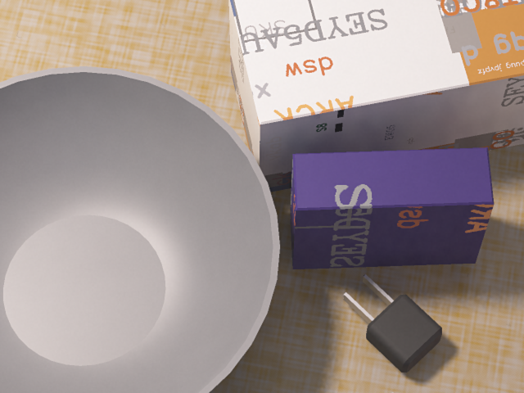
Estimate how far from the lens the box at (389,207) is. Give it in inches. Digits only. 27.1
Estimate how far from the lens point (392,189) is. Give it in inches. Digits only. 27.2
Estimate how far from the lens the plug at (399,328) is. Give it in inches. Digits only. 28.2
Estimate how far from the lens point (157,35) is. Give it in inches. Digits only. 31.5
